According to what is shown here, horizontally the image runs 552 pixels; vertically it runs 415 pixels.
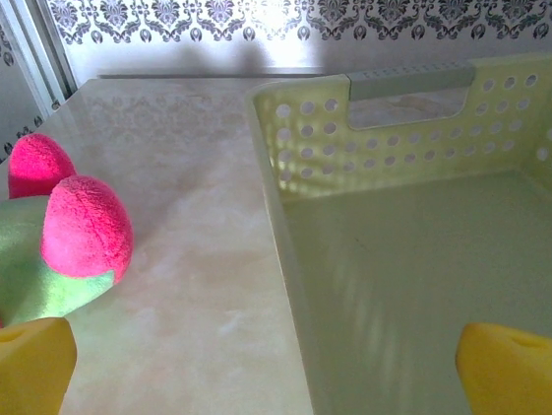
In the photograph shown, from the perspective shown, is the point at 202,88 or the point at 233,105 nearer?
the point at 233,105

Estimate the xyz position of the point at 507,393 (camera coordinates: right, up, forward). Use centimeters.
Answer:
(4.6, -3.7, 7.9)

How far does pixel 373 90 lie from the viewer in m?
0.231

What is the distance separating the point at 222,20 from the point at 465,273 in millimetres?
348

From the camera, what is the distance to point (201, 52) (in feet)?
1.434

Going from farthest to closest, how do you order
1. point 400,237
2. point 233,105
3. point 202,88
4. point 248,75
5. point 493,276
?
point 248,75 > point 202,88 > point 233,105 > point 400,237 > point 493,276

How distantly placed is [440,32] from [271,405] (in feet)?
1.292

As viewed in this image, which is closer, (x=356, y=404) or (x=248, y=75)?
(x=356, y=404)

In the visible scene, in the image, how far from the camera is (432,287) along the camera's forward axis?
21.4cm

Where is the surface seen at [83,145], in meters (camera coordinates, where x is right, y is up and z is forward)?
(-0.174, 0.056, 0.340)

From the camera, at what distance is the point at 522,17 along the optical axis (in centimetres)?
38.6

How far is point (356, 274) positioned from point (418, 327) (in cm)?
4.2

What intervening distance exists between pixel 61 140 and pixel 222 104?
156mm

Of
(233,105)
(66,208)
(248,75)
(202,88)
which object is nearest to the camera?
(66,208)

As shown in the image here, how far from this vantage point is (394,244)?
0.238 m

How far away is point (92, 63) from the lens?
45.6 cm

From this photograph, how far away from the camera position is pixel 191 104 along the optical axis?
0.389 metres

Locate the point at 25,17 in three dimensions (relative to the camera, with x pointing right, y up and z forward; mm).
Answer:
(-270, 205, 398)

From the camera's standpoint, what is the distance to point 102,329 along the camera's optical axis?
202 millimetres

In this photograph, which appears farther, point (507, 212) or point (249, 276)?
point (507, 212)

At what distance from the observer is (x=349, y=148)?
0.253 metres

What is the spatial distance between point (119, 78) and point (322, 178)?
334 millimetres

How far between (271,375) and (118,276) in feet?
0.290
